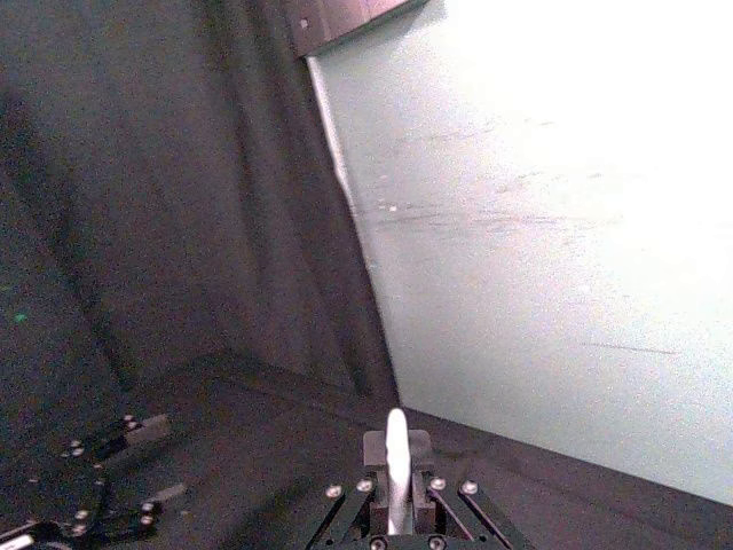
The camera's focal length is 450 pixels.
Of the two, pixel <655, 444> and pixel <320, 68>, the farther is pixel <320, 68>.
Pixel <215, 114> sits 77.2 cm from the camera.
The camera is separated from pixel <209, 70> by 75.3 cm.
